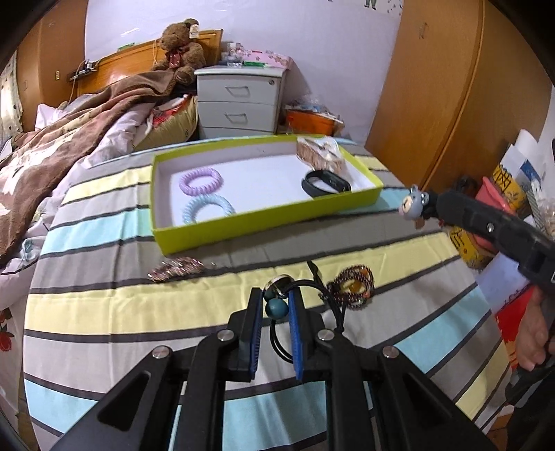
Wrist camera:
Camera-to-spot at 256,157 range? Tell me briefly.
Roughly 31.1 centimetres from the viewpoint.
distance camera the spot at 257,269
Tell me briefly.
Roughly 19.0 centimetres from the viewpoint.
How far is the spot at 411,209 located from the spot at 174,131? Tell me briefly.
It comes to 95.7 centimetres.
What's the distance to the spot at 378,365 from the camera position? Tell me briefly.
Close to 6.2 centimetres.
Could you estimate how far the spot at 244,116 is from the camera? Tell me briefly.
Roughly 89.0 centimetres.
